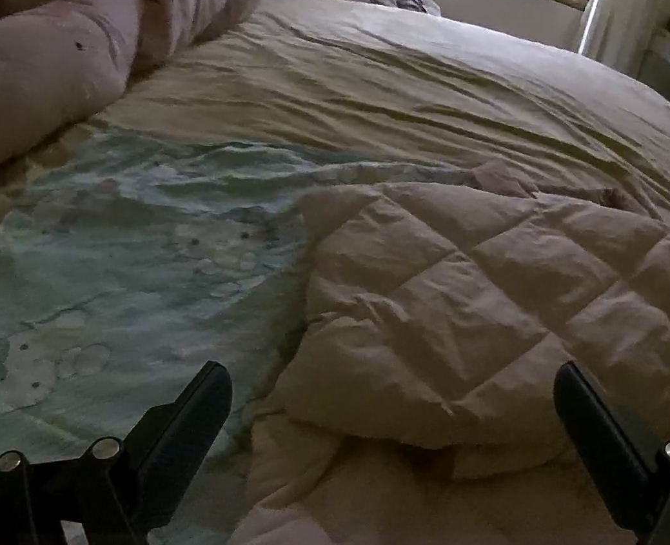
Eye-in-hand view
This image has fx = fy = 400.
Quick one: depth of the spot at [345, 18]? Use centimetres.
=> 101.4 centimetres
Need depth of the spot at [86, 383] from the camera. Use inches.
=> 9.4 inches
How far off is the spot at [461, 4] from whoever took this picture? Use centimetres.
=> 196.8 centimetres
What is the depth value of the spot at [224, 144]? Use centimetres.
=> 44.5 centimetres
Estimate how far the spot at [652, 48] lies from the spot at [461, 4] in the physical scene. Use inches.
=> 52.2 inches
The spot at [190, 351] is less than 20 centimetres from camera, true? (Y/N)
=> N
